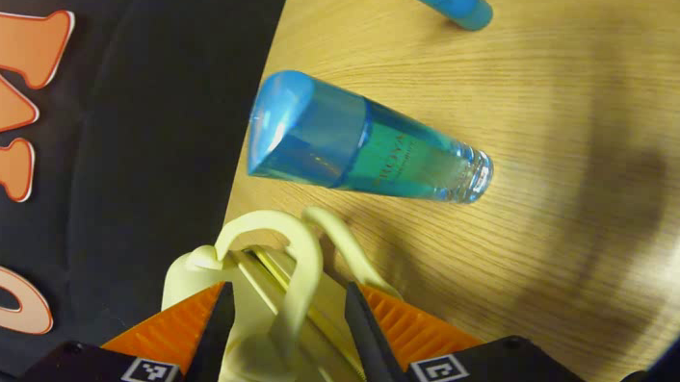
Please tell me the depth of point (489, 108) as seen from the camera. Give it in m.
0.211 m
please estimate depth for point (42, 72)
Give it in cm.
32.9 cm
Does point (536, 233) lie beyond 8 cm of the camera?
Yes
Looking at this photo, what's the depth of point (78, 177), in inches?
17.8 in
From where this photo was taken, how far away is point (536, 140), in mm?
178 mm
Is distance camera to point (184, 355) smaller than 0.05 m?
No
